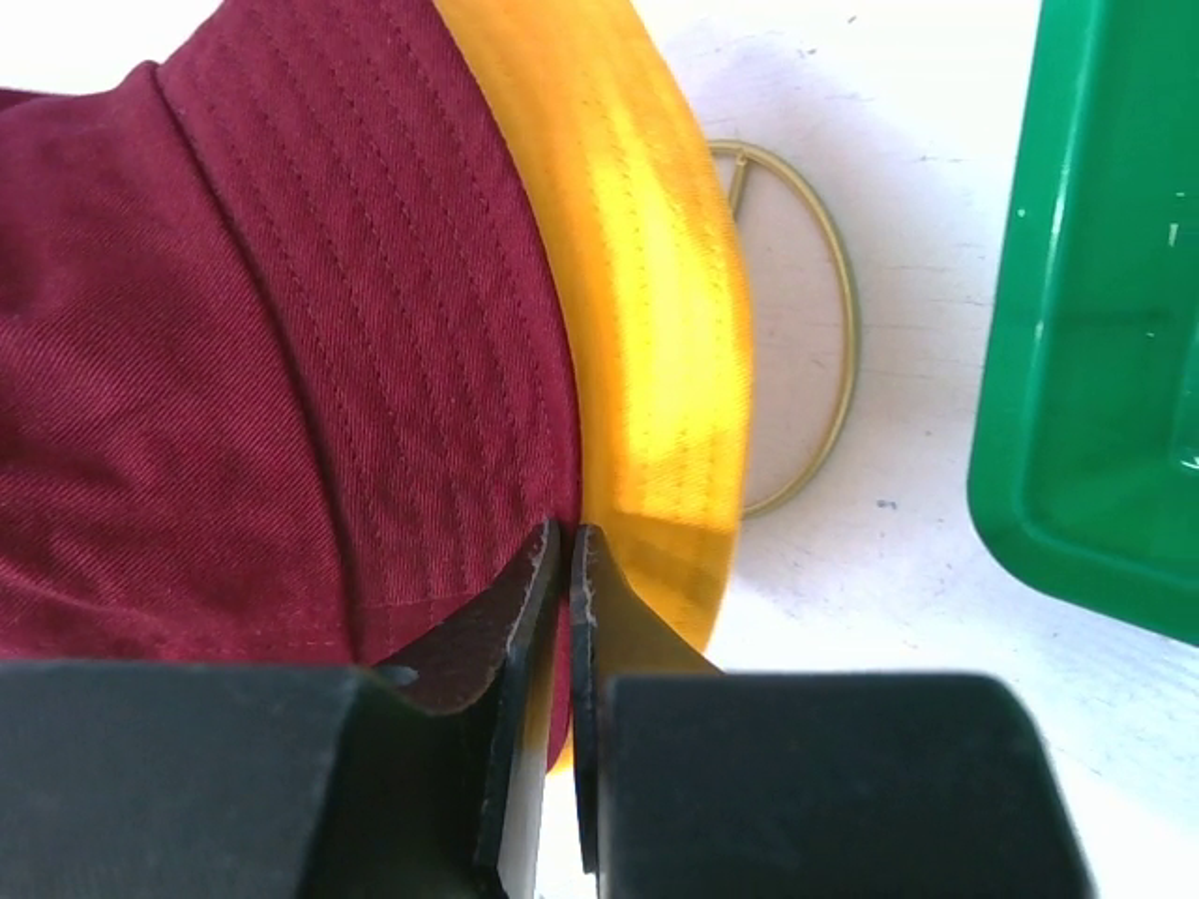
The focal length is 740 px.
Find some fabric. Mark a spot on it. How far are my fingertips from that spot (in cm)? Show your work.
Where the fingertips would meet: at (568, 542), depth ≈ 14.9 cm
Fabric: at (596, 122), depth ≈ 13.3 cm
Forward = object depth − fingertip depth = 13.3 − 14.9 = -1.6 cm
Right of the fingertips ≈ 0.6 cm
Down from the fingertips ≈ -7.8 cm
Distance = √(forward² + right² + down²) = √((-1.6)² + 0.6² + (-7.8)²) = 8.0 cm
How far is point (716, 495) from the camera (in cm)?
14.4
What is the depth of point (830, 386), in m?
0.243
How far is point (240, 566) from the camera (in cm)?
15.4
